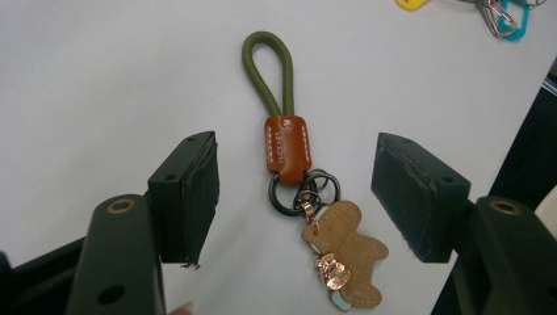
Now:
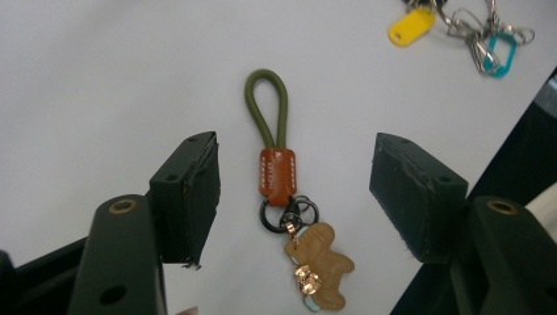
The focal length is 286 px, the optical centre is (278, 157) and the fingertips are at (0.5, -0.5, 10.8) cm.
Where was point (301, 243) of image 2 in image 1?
[322, 227]
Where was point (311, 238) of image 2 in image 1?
[334, 220]
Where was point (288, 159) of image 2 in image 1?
[298, 128]
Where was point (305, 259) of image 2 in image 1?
[328, 246]
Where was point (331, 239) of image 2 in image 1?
[357, 220]
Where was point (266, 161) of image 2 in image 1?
[273, 131]
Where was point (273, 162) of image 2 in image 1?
[282, 131]
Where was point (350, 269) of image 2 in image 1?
[383, 255]
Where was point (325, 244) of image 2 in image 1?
[350, 227]
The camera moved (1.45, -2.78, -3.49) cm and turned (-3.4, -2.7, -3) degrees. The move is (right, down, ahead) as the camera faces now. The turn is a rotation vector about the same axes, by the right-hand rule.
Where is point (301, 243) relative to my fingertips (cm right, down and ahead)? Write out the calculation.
Match in image 1: (322, 227)
Lens distortion: small
Corrected for the turn = (322, 227) rotated by (3.4, 2.7, 3) degrees = (332, 212)
Parallax in x = 332 - 301 = 31 px
Pixels from centre = 332 - 278 = 54 px
Depth = (focal length · move right - pixels from centre · move ahead) / parallax = (286 · 1.45 - 54 · (-3.49)) / 31 = (414.7 - (-188.46)) / 31 = 603.16 / 31 = 19.5 cm
Right of the camera = (x - centre x) · depth / focal length = (301 - 278) · 19.5 / 286 = 1.6 cm
Down from the camera = (y - centre y) · depth / focal length = (243 - 157) · 19.5 / 286 = 5.9 cm
Offset = (right, down, depth) - fingertips = (1.6, 5.9, 19.5) - (0.5, -0.5, 10.8) = (1.1, 6.4, 8.7) cm
Between the fingers? no
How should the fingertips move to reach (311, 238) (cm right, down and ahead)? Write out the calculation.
Match in image 1: (334, 220)
Lens distortion: small
Corrected for the turn = (334, 220) rotated by (3.4, 2.7, 3) degrees = (344, 206)
Parallax in x = 344 - 311 = 33 px
Pixels from centre = 344 - 278 = 66 px
Depth = (focal length · move right - pixels from centre · move ahead) / parallax = (286 · 1.45 - 66 · (-3.49)) / 33 = (414.7 - (-230.34)) / 33 = 645.04 / 33 = 19.5 cm
Right of the camera = (x - centre x) · depth / focal length = (311 - 278) · 19.5 / 286 = 2.2 cm
Down from the camera = (y - centre y) · depth / focal length = (238 - 157) · 19.5 / 286 = 5.5 cm
Offset = (right, down, depth) - fingertips = (2.2, 5.5, 19.5) - (0.5, -0.5, 10.8) = (1.7, 6.0, 8.7) cm
Between the fingers? no
